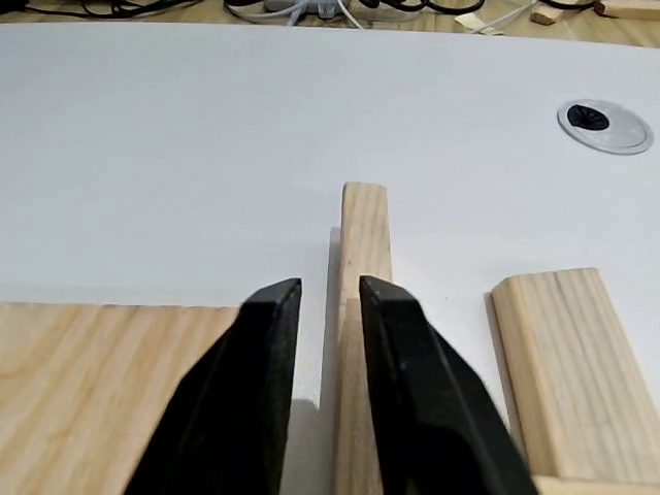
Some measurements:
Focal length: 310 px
1. Which of the narrow strip located at (x=367, y=222) and the point at (x=487, y=100) is at the front, depth-wise?
The narrow strip located at (x=367, y=222).
2. The point at (x=282, y=213) — depth?
About 170 mm.
3. Can you measure the narrow strip located at (x=367, y=222) to the point at (x=466, y=364)?
About 85 mm.
4. In three-dimensional space, how far apart are the point at (x=633, y=120) and the point at (x=145, y=69)?
About 360 mm.
